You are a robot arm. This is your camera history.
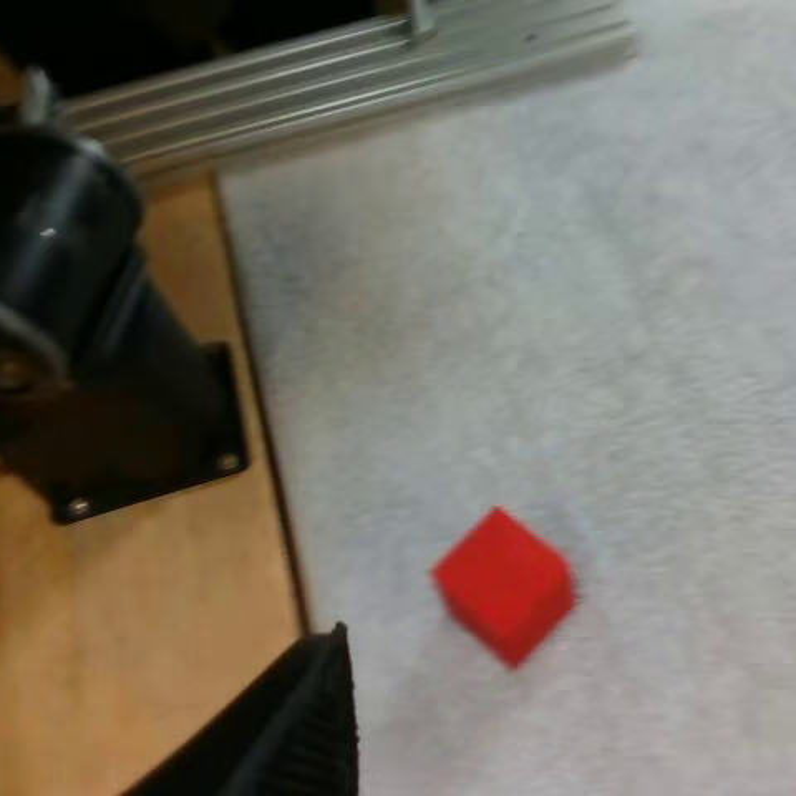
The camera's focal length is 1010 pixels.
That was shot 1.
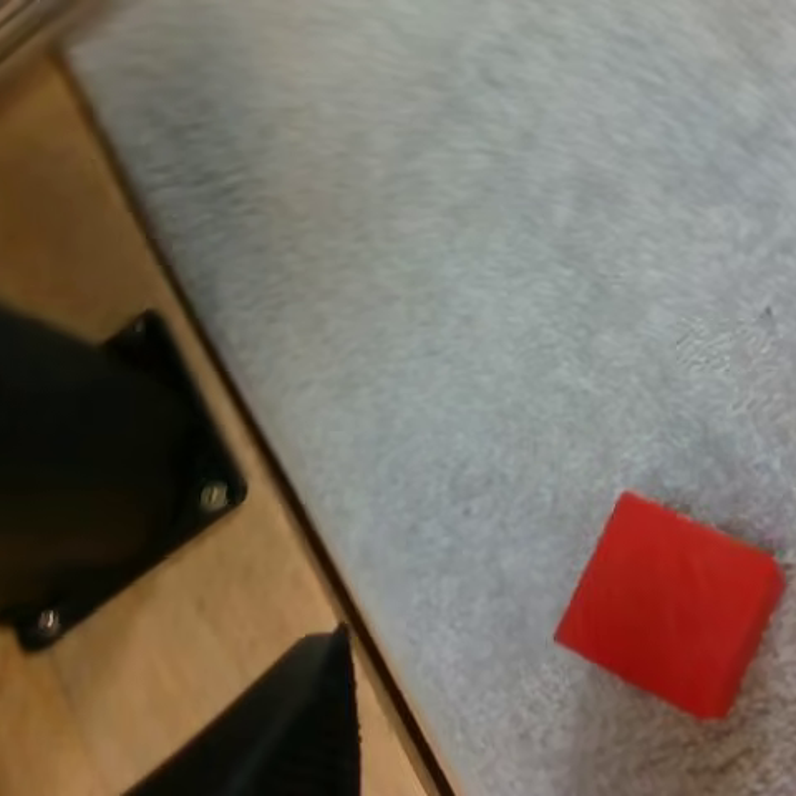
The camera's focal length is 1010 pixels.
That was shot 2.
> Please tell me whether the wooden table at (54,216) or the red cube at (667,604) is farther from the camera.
wooden table
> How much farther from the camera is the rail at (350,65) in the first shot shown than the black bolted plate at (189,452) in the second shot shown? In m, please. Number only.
0.281
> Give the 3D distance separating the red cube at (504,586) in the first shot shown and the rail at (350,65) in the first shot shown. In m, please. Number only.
0.359
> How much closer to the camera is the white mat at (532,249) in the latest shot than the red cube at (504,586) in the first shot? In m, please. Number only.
0.080
